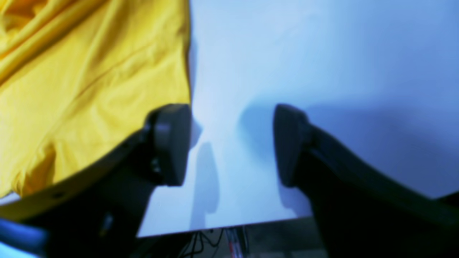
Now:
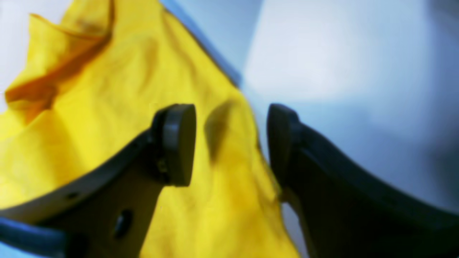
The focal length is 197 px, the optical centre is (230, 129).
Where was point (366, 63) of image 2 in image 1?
out of view
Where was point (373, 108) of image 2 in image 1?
out of view
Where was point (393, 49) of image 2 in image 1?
out of view
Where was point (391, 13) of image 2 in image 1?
out of view
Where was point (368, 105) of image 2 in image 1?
out of view
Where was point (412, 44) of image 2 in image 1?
out of view
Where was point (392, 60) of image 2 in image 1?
out of view
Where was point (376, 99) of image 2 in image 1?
out of view
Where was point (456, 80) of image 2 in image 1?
out of view
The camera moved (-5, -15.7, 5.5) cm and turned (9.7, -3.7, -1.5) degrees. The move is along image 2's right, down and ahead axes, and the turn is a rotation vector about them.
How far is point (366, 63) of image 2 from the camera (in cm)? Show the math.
Match in image 1: out of view, so can't triangulate
Depth ≈ 11.4 cm
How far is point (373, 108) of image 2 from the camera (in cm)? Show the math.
Match in image 1: out of view, so can't triangulate
Depth ≈ 11.1 cm
